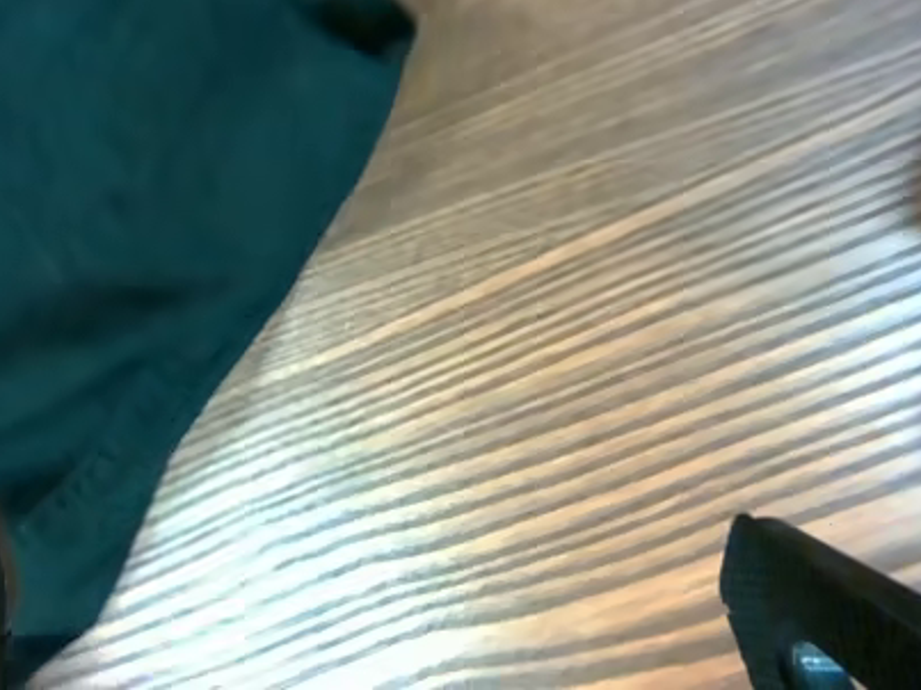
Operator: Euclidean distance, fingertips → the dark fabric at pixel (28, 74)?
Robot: approx. 7.7in
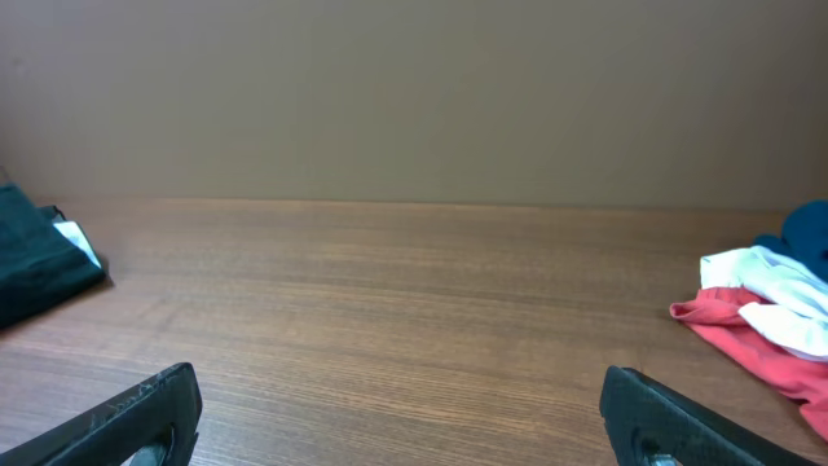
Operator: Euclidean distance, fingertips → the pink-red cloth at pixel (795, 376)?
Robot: approx. 13.4in
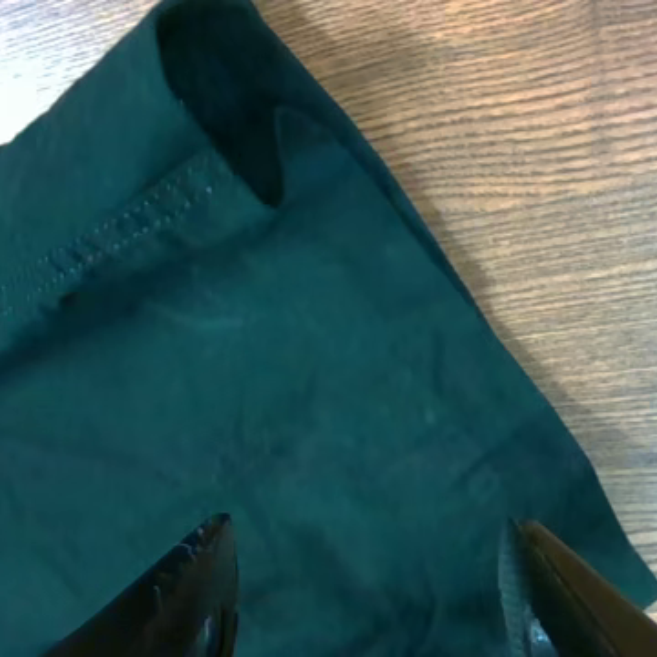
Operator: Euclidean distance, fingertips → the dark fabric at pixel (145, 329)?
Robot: approx. 6.2in
